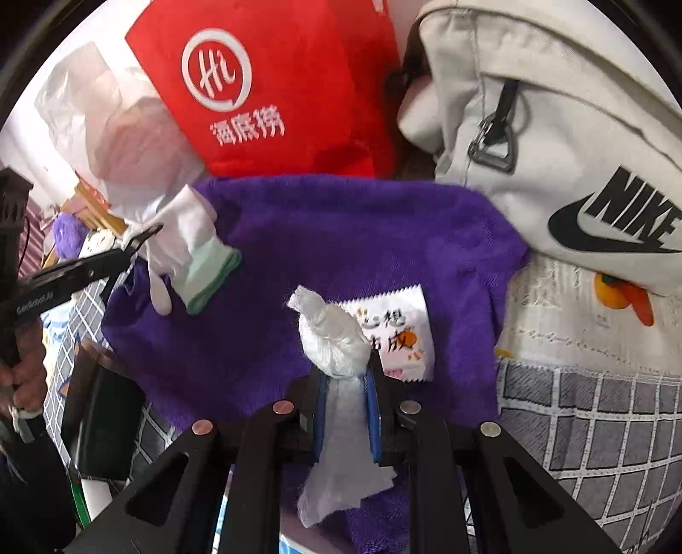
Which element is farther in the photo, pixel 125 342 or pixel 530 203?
pixel 125 342

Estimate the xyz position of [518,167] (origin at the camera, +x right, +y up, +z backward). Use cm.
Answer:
(10.6, 7.5, -12.3)

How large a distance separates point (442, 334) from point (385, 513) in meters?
0.100

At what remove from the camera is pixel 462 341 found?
12.5 cm

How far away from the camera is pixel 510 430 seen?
0.361ft

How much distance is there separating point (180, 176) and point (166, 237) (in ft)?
0.377

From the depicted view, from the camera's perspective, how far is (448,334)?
13.6cm

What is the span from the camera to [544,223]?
5.32 inches

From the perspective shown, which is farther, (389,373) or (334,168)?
(334,168)

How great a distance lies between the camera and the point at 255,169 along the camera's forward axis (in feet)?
0.780

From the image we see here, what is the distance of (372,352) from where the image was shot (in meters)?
0.109

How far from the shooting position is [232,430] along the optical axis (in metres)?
0.069

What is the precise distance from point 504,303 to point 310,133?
0.181 m

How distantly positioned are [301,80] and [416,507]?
0.221m

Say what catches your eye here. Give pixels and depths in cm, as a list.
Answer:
- purple towel (341, 238): 20.5 cm

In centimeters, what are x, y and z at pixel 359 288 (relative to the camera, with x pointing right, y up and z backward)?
(0.9, 0.1, -17.9)

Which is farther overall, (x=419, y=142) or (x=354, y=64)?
(x=419, y=142)

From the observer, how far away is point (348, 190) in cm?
19.6
